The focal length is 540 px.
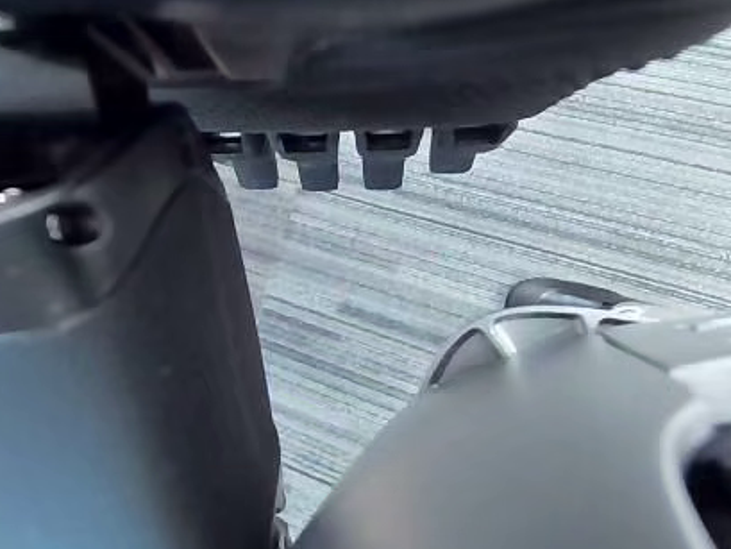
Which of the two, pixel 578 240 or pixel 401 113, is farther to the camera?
pixel 578 240

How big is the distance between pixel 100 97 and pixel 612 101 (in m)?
0.617

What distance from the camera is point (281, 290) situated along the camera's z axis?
637 mm

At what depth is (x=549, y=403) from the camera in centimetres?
9.0

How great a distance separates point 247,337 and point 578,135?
0.580 metres

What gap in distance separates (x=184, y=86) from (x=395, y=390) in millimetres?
563

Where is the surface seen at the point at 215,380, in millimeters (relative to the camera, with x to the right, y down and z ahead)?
(-18, 13, 65)

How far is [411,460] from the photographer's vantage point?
8.5 centimetres

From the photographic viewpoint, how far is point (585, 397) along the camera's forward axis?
0.089 metres

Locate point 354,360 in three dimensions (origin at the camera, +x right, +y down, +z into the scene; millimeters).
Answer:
(-13, 97, 616)

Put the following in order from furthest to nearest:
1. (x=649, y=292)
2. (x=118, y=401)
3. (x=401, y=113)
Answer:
1. (x=649, y=292)
2. (x=401, y=113)
3. (x=118, y=401)

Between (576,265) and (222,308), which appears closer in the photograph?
(222,308)

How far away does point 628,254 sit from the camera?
56.5cm

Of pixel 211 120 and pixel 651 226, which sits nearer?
pixel 211 120

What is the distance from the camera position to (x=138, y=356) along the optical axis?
0.178 ft

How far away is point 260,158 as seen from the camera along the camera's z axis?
0.110m

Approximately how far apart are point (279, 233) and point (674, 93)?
44.3cm

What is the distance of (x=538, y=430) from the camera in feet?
0.272

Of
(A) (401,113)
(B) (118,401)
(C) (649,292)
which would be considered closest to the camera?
(B) (118,401)

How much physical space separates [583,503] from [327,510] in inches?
1.38

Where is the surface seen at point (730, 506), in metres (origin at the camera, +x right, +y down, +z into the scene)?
(0.037, 0.023, 0.058)

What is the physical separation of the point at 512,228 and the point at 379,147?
50.5 cm

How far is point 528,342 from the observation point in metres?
0.136
